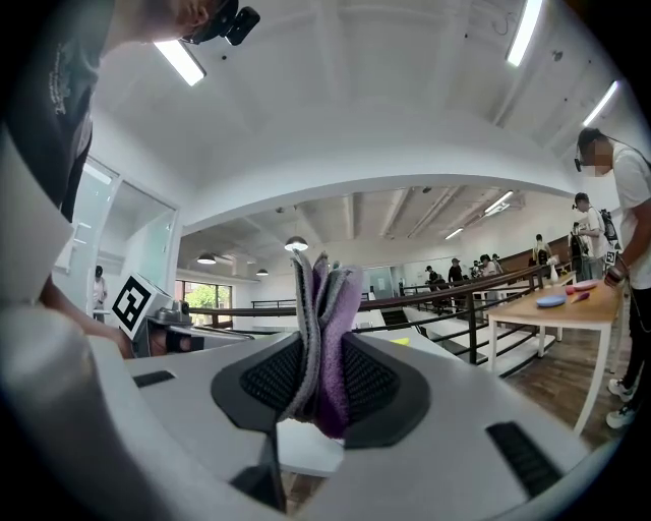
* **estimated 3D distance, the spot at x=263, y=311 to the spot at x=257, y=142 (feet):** 8
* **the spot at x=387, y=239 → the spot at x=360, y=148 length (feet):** 18
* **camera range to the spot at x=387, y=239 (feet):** 21
